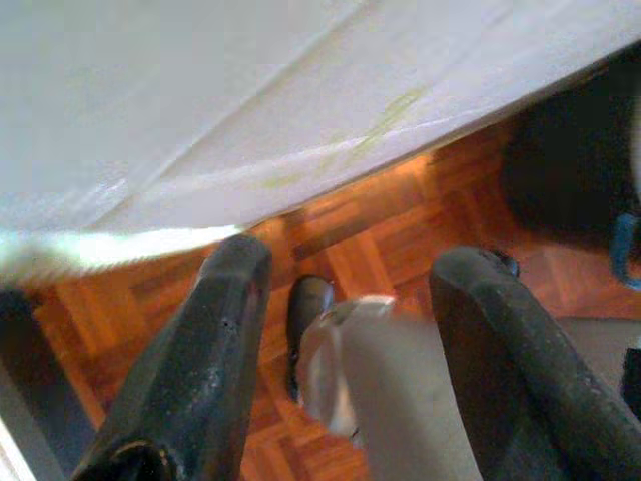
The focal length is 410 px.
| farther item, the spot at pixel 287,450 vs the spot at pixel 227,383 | spot at pixel 287,450 |
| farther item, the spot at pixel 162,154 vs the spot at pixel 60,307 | spot at pixel 60,307 |
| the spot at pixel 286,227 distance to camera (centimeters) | 66.3 |
